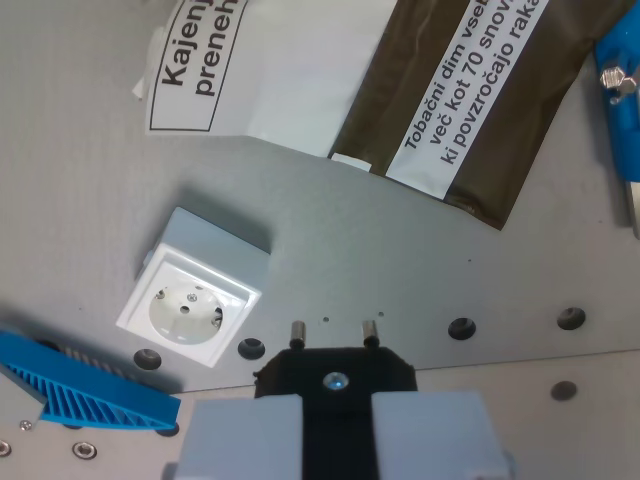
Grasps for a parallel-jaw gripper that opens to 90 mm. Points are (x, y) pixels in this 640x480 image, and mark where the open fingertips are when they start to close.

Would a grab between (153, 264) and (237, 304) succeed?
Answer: No

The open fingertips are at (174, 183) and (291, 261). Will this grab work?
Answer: No

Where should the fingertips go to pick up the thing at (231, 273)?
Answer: [[129, 251], [258, 315]]

